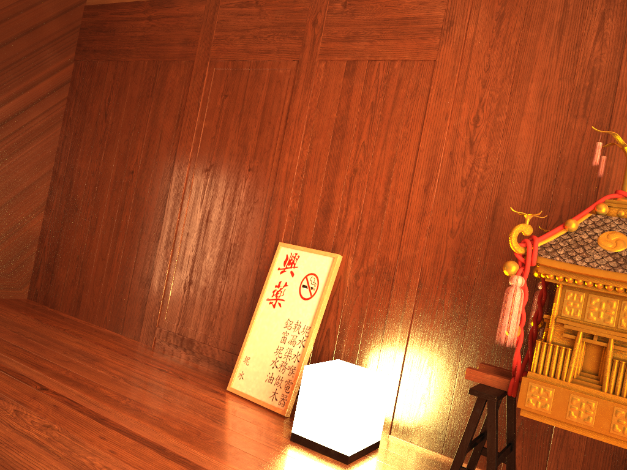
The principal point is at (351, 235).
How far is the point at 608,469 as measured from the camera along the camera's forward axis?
207 cm

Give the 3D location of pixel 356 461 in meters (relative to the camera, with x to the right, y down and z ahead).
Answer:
(0.02, 0.91, 2.16)

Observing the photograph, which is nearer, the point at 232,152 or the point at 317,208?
the point at 317,208

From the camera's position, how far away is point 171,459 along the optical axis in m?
1.87

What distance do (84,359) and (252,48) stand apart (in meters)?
1.95

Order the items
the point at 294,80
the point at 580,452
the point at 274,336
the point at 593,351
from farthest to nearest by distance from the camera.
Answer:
the point at 294,80, the point at 274,336, the point at 580,452, the point at 593,351

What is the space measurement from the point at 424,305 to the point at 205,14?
2283 millimetres

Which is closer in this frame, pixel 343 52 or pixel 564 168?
pixel 564 168

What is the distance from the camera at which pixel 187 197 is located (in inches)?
130

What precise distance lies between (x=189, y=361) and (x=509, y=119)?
2193mm

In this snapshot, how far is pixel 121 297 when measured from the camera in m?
3.49

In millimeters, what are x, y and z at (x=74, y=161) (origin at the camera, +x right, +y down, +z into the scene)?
(-1986, -525, 3881)

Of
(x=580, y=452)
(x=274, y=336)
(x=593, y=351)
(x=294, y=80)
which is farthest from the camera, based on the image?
(x=294, y=80)

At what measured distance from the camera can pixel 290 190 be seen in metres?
2.92

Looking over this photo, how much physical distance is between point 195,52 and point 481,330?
243 cm

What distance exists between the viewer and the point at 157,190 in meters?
3.43

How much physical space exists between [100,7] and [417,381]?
11.3 ft

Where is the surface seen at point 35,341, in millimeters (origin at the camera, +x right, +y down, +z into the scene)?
(-1728, 582, 2963)

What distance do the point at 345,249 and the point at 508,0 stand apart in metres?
1.38

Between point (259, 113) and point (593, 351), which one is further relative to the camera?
point (259, 113)

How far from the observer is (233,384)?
8.96 feet

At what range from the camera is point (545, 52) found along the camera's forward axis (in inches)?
92.5

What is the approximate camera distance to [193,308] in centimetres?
319
